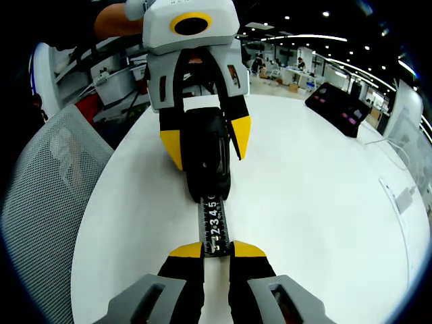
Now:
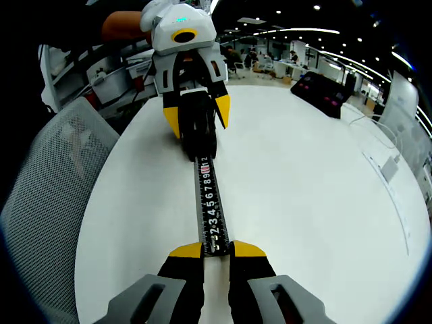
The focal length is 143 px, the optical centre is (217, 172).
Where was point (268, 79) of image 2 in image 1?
[274, 86]
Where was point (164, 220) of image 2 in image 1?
hidden
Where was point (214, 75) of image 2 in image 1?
[231, 86]
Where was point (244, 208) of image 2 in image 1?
hidden
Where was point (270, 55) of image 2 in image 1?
[277, 61]
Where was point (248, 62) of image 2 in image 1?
[254, 68]
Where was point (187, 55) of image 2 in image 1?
[195, 55]
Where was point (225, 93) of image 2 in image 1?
[245, 114]
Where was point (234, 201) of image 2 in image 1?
hidden
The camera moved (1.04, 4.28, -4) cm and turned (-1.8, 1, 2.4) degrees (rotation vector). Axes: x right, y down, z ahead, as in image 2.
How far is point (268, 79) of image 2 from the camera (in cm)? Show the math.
Match in image 1: (274, 86)
Lens distortion: too large to triangulate
Depth ~ 319.3 cm
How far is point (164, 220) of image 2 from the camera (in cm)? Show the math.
Match in image 1: hidden, so can't triangulate
Depth ~ 14.4 cm
